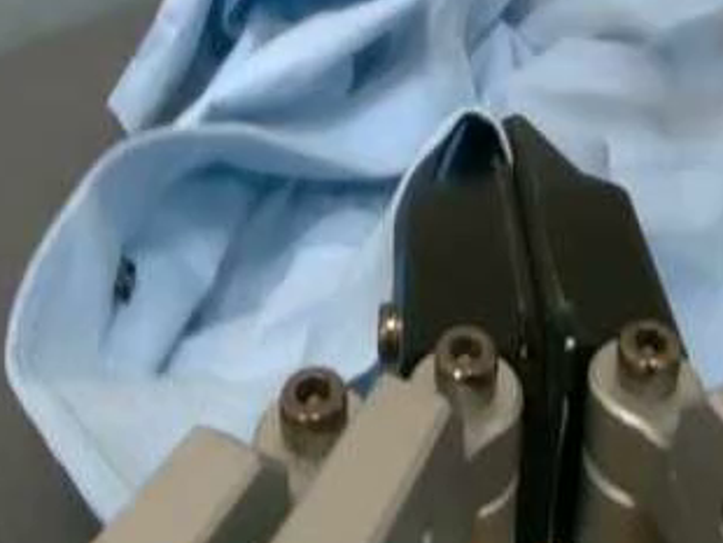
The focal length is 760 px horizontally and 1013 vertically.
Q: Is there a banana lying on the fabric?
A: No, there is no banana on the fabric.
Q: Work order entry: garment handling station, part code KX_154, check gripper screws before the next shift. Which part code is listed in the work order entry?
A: KX_154
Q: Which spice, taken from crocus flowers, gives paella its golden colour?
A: Saffron
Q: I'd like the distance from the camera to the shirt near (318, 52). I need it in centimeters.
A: approximately 31.8cm
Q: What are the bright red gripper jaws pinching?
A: The gripper jaws are actually black, and they are at the edge of the light blue fabric.
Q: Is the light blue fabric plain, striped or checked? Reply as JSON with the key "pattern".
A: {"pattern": "plain"}
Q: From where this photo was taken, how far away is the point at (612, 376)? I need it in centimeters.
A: approximately 9.7cm
